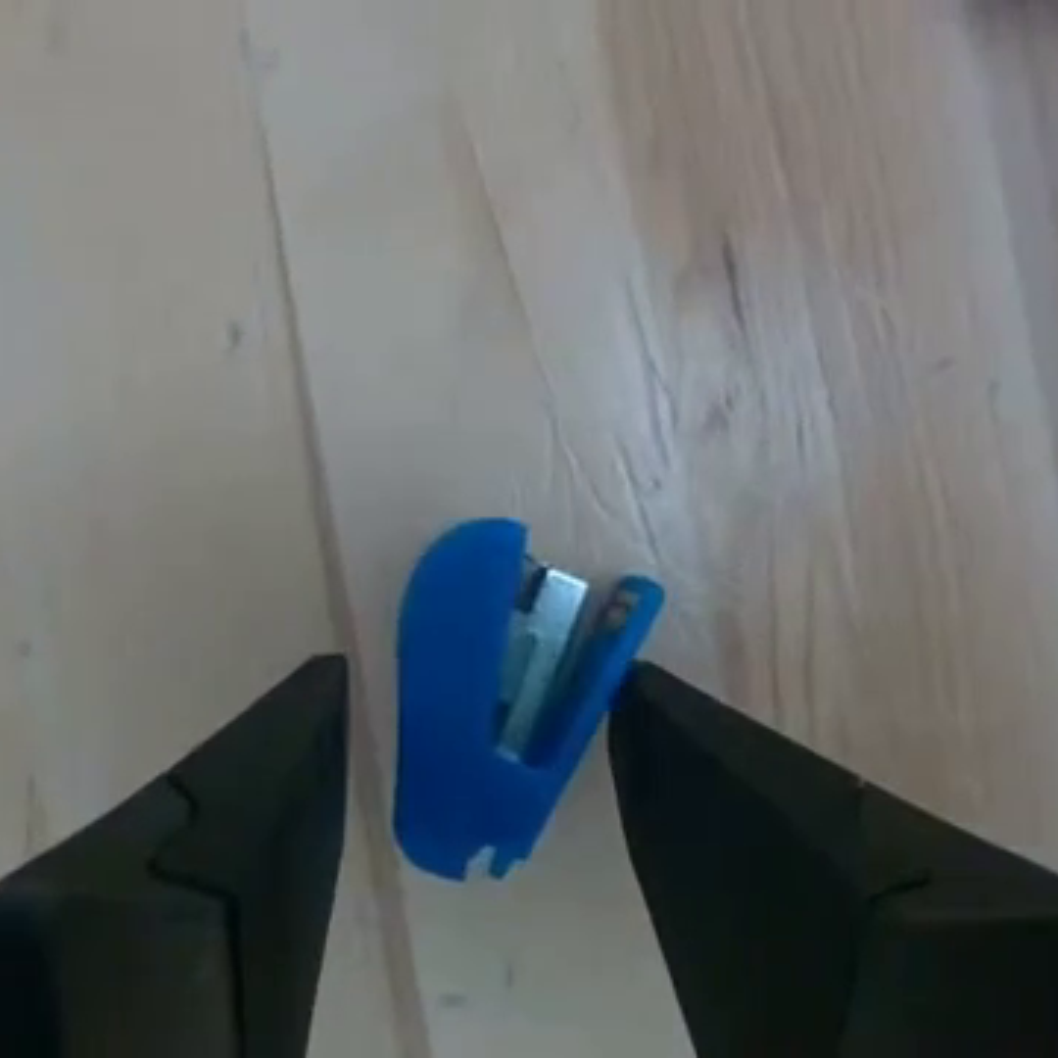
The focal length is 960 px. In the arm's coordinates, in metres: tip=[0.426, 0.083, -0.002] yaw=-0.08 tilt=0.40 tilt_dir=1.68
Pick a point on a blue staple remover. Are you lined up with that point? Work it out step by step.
Blue staple remover: at (512, 650)
Where the gripper would land: (483, 694)
Offset right in the image: about 0.003 m
Offset up in the image: about 0.005 m
Image right, in the arm's axes = (cos(yaw), sin(yaw)) = (cos(-0.08), sin(-0.08)) = (0.997, -0.080)
Image up, in the arm's axes = (-sin(yaw), cos(yaw)) = (0.080, 0.997)
Move = offset right * image right + offset up * image up = 0.003 * (0.997, -0.080) + 0.005 * (0.080, 0.997) = (0.003, 0.005) m
Target = tip + move = (0.426, 0.083) + (0.003, 0.005) = (0.429, 0.088) m
Distance to move = sqrt(0.003^2 + 0.005^2) = 0.006 m
Lined up (within 0.02 m)? 0.006 < 0.02, so yes
